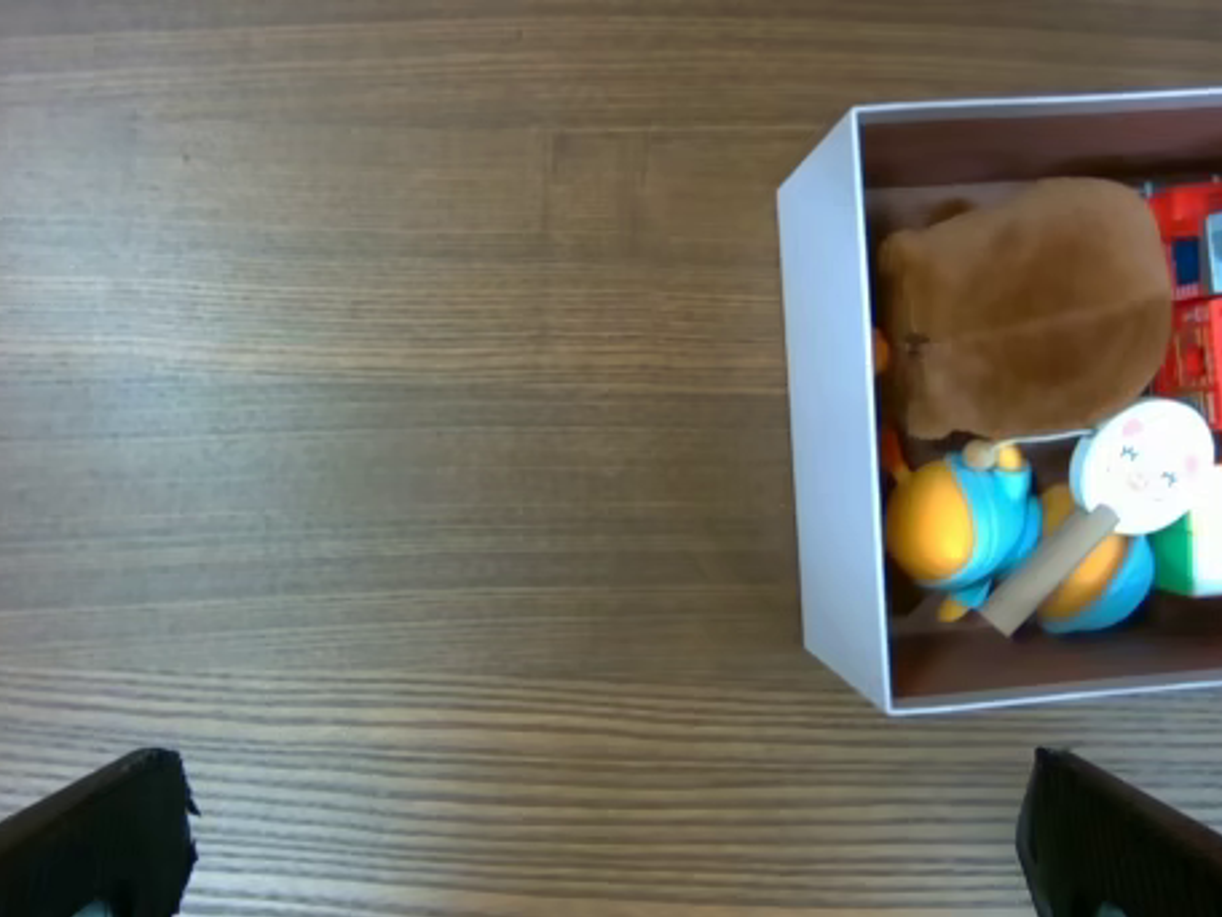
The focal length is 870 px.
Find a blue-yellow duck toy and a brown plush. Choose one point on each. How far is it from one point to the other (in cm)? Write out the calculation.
Blue-yellow duck toy: at (968, 518), depth ~ 31.5 cm
Brown plush: at (1027, 290), depth ~ 28.7 cm
Difference in the image plane ~ 7.7 cm
Depth difference = 31.5 - 28.7 = 2.8 cm
Distance = sqrt(difference in the image plane**2 + depth difference**2) = sqrt(7.7**2 + 2.8**2) = 8.2 cm
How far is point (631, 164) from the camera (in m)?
0.35
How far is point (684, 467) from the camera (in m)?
0.36
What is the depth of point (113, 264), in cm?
34.2
